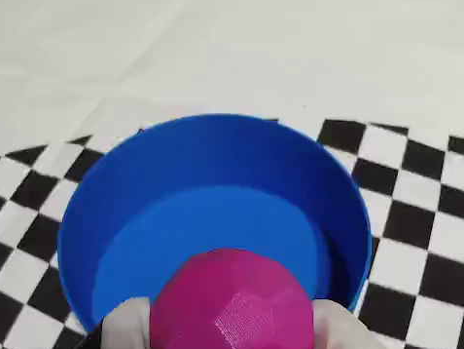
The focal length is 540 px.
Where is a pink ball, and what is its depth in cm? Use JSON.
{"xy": [232, 317], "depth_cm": 10.9}
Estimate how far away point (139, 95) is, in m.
0.261
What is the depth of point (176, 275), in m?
0.123
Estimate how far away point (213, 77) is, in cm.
26.8
